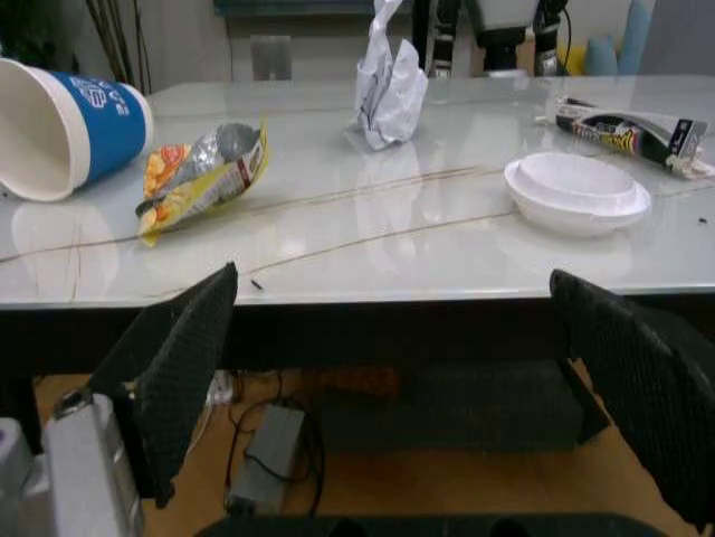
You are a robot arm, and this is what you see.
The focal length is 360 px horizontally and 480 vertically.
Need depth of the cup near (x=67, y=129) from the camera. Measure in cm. 27.6
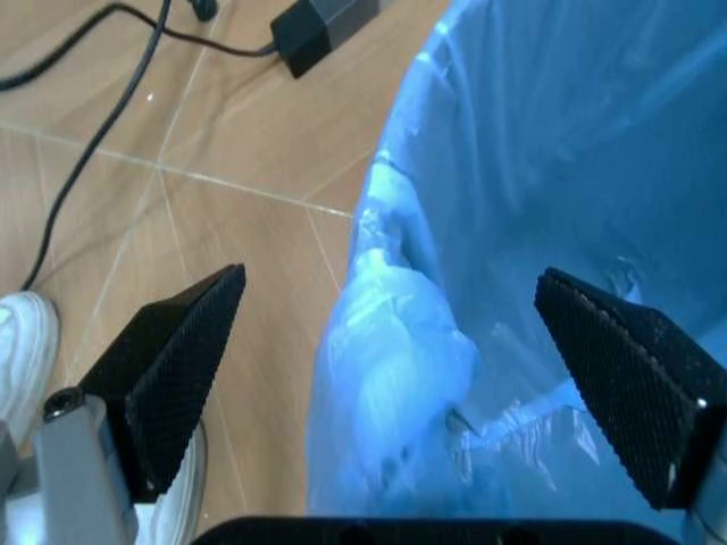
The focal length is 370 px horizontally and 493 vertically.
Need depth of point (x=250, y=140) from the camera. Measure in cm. 42.4
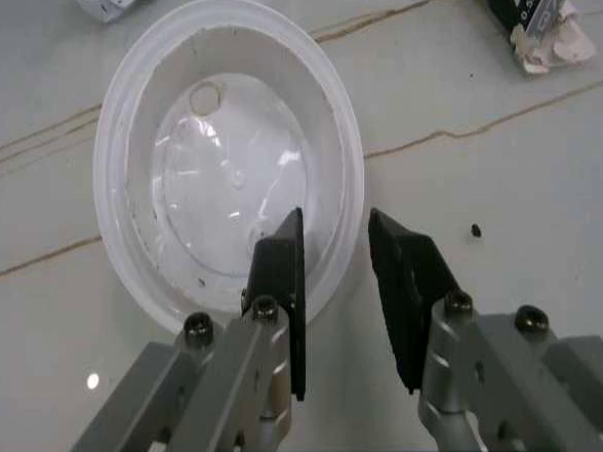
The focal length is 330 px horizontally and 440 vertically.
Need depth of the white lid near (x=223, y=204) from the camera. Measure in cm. 16.2
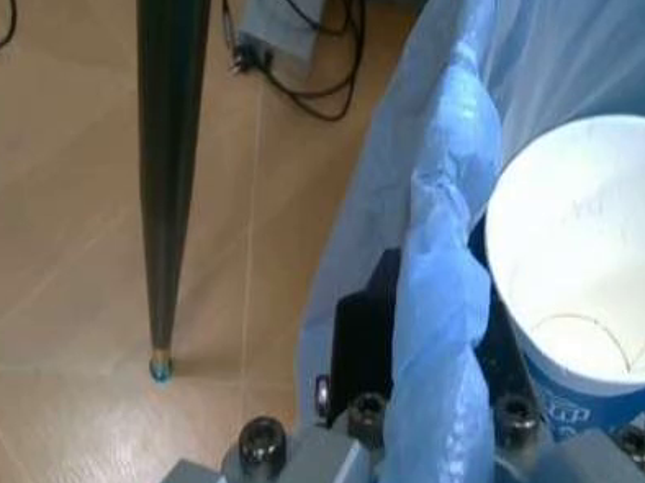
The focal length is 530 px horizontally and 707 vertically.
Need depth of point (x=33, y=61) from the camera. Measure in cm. 94.0
